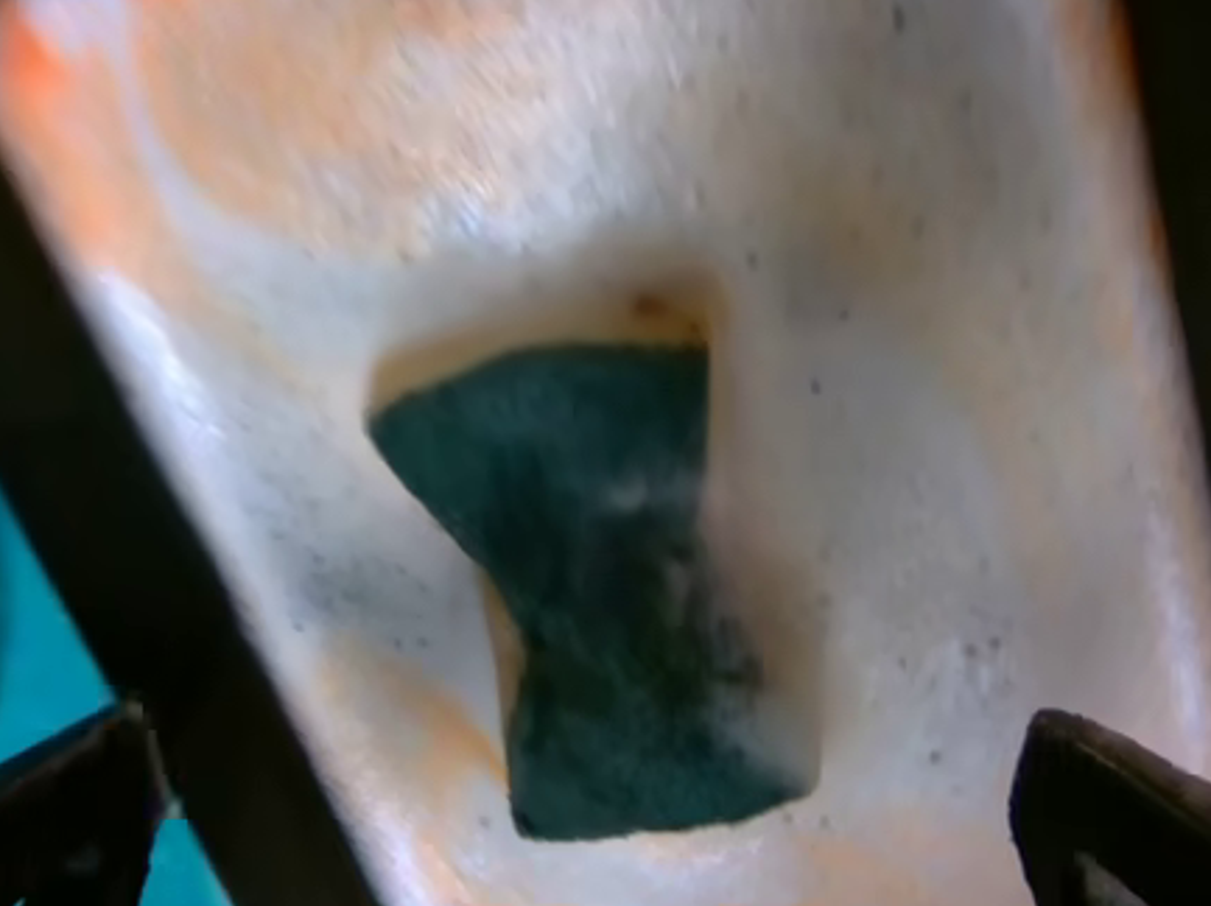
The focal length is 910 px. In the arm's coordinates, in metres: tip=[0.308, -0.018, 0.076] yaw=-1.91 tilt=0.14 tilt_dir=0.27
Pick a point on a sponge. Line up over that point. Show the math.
Sponge: at (605, 597)
Spot straight below the gripper: (609, 544)
Offset right in the image ≈ -0.001 m
Offset up in the image ≈ -0.010 m
Image right, in the arm's axes = (cos(yaw), sin(yaw)) = (cos(-1.91), sin(-1.91)) = (-0.333, -0.943)
Image up, in the arm's axes = (-sin(yaw), cos(yaw)) = (0.943, -0.333)
Move = offset right * image right + offset up * image up = -0.001 * (-0.333, -0.943) + (-0.010) * (0.943, -0.333) = (-0.009, 0.004) m
Target = tip + move = (0.308, -0.018) + (-0.009, 0.004) = (0.299, -0.014) m
Length of the move = sqrt((-0.009)^2 + 0.004^2) = 0.010 m
Lined up to begin with (within 0.02 m)? 0.010 < 0.02, so yes
